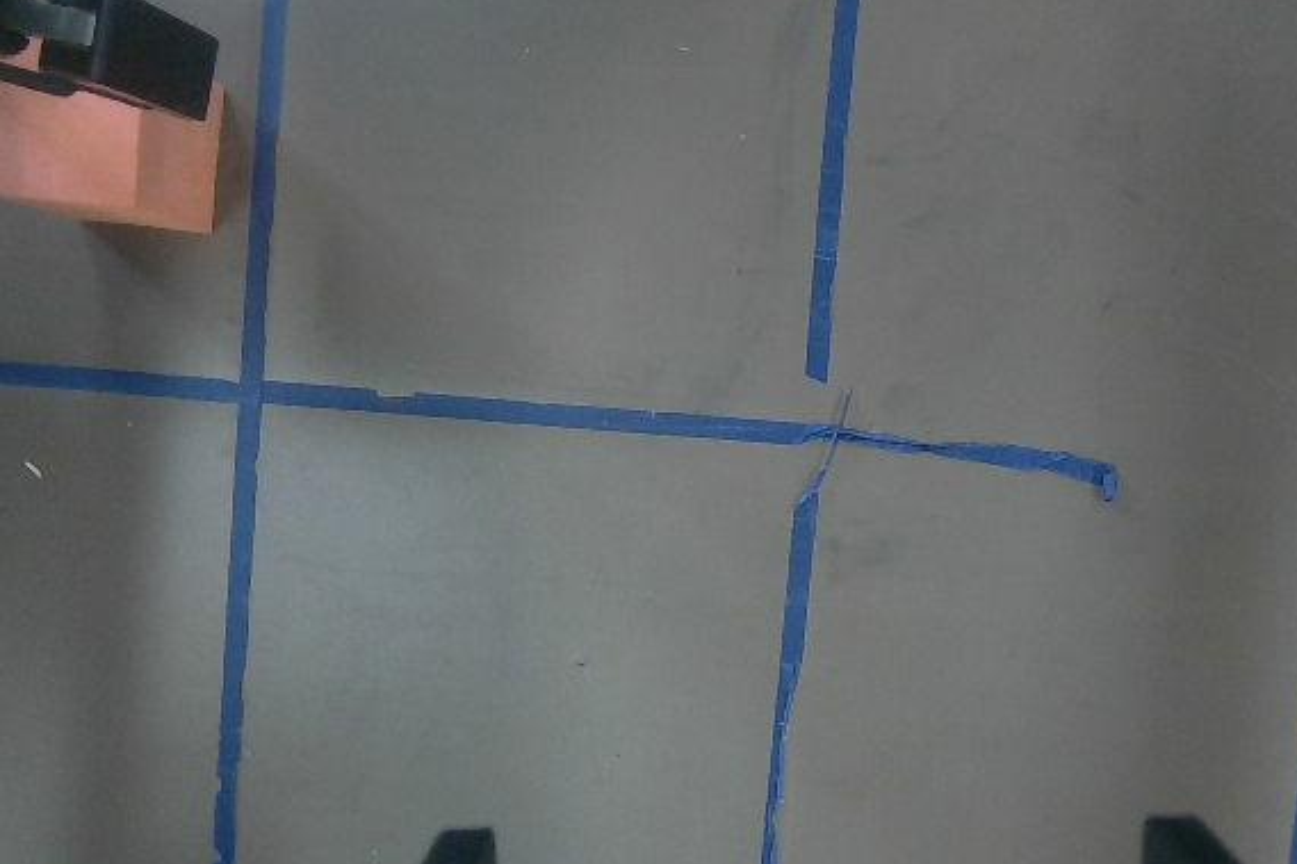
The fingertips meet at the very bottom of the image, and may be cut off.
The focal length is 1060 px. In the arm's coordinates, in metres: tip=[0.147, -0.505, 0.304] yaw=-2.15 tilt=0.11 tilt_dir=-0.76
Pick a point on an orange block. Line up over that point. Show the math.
Orange block: at (87, 156)
Where the gripper would land: (754, 600)
Error right in the image ~ -0.248 m
Error up in the image ~ 0.181 m
Image right, in the arm's axes = (cos(yaw), sin(yaw)) = (cos(-2.15), sin(-2.15)) = (-0.547, -0.837)
Image up, in the arm's axes = (-sin(yaw), cos(yaw)) = (0.837, -0.547)
Move = error right * image right + error up * image up = -0.248 * (-0.547, -0.837) + 0.181 * (0.837, -0.547) = (0.287, 0.109) m
Goal = tip + move = (0.147, -0.505) + (0.287, 0.109) = (0.434, -0.396) m
Distance to move = sqrt(0.287**2 + 0.109**2) = 0.307 m
Lined up before moving (within 0.02 m)? 0.307 >= 0.02, so no
